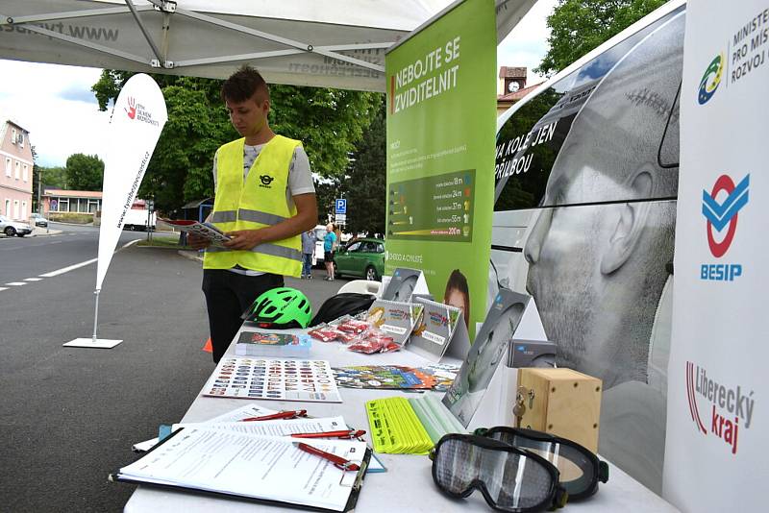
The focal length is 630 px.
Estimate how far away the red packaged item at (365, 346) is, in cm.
252.5
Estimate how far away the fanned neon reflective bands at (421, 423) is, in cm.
153.2
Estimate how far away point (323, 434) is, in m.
1.395
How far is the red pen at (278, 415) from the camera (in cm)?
151.9
